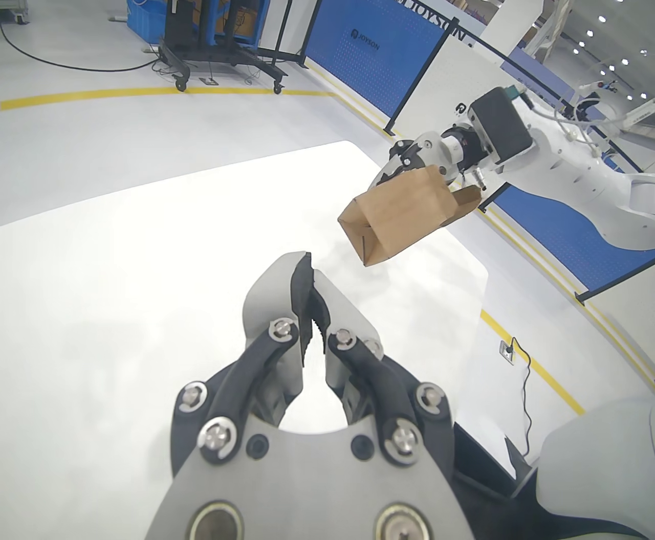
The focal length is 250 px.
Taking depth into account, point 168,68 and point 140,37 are 61.8 cm apart.
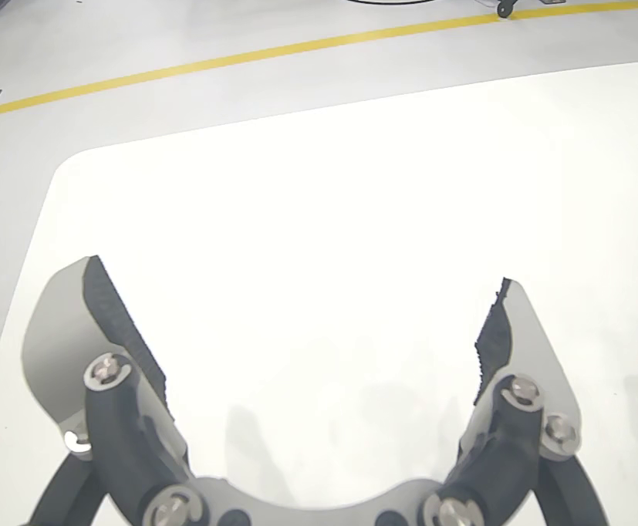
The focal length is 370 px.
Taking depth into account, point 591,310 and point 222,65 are 194.5 cm apart.
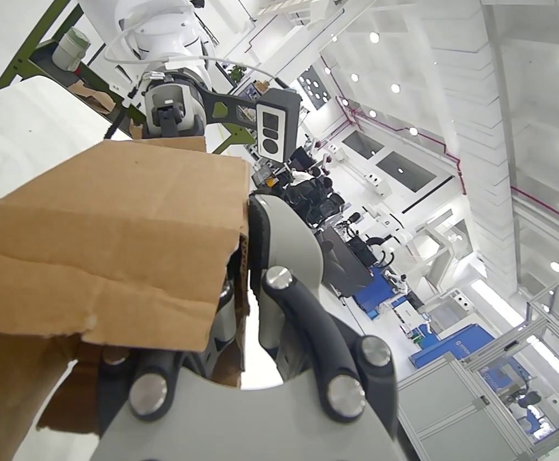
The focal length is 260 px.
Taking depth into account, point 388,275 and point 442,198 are 259.1 cm apart.
